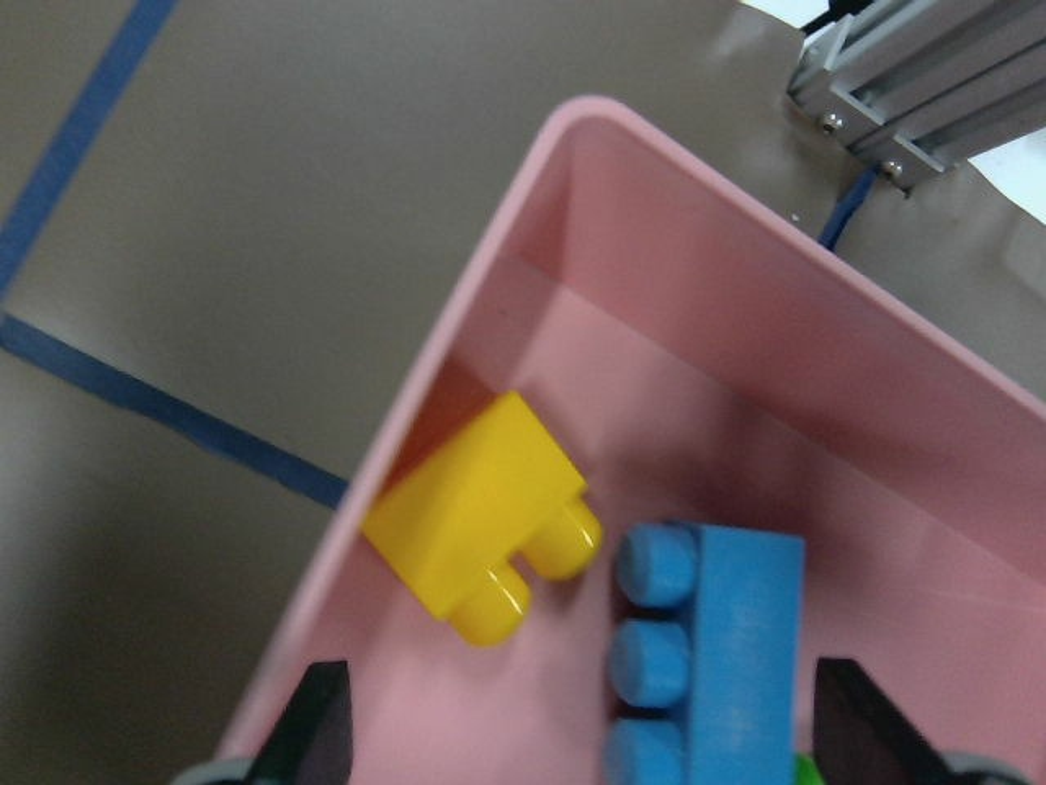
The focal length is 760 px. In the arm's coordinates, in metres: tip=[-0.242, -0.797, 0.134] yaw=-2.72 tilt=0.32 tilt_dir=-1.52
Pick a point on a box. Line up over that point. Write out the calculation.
Box: pixel (724, 376)
Where the gripper would land: (525, 612)
Gap right in the picture ≈ 0.078 m
Gap up in the picture ≈ 0.087 m
Picture right, in the arm's axes = (cos(yaw), sin(yaw)) = (cos(-2.72), sin(-2.72)) = (-0.912, -0.409)
Picture up, in the arm's axes = (-sin(yaw), cos(yaw)) = (0.409, -0.912)
Move = gap right * picture right + gap up * picture up = 0.078 * (-0.912, -0.409) + 0.087 * (0.409, -0.912) = (-0.036, -0.111) m
Target = tip + move = (-0.242, -0.797) + (-0.036, -0.111) = (-0.278, -0.908) m
Distance to move = sqrt((-0.036)^2 + (-0.111)^2) = 0.117 m
Lined up to begin with (within 0.02 m)? 0.117 >= 0.02, so no
